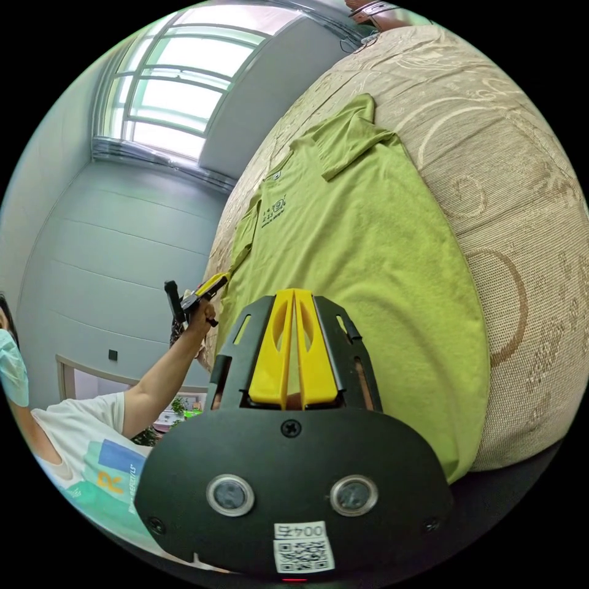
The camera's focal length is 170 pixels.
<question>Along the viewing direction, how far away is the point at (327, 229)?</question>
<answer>About 23.1 centimetres.</answer>
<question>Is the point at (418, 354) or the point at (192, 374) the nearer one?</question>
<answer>The point at (418, 354), I think.</answer>
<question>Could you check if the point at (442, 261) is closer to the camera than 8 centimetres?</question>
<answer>nope</answer>
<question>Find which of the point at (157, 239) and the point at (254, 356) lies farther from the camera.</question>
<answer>My answer is the point at (157, 239).</answer>
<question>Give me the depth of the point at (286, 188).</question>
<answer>About 40.6 centimetres.</answer>
